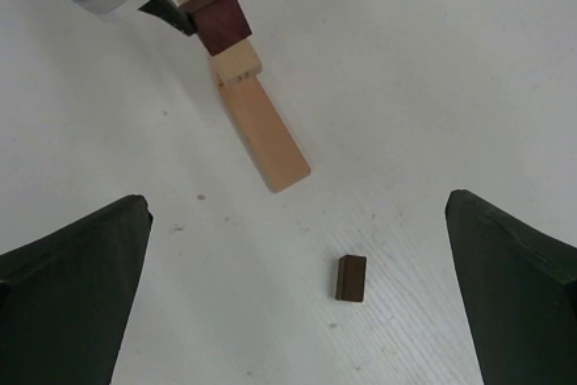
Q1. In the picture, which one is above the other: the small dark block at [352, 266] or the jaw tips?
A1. the jaw tips

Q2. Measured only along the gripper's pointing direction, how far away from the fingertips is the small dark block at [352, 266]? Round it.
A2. 8 cm

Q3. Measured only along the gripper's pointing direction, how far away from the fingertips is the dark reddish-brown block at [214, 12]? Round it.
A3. 17 cm

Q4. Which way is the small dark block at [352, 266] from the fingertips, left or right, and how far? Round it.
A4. right: 3 cm

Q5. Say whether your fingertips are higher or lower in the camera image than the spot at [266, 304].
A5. higher

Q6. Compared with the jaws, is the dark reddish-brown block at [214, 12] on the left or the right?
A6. left

